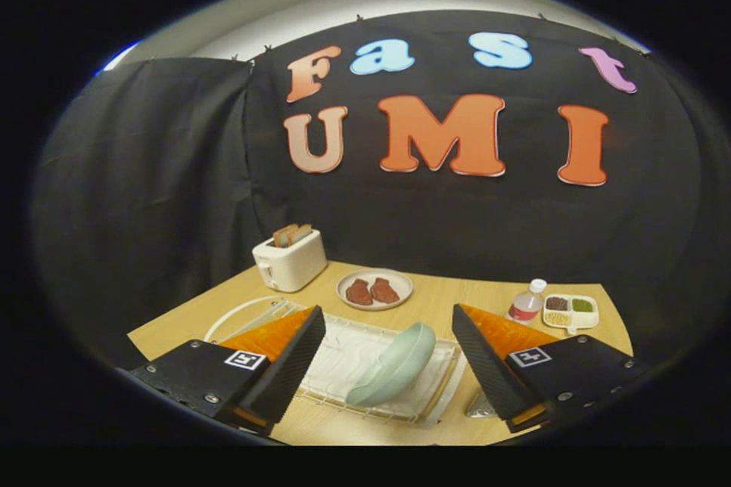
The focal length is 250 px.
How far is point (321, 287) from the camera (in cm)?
65.2
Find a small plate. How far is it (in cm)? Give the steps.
Pixel: (399, 281)
Endpoints: (336, 289), (412, 289)
Size in the image = 412 - 336 = 76 px
True size ≈ 19.9 cm
Depth = focal length · true size / size in the image = 250 · 19.9 / 76 = 65.5 cm
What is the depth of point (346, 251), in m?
0.82
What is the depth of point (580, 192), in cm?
46.5
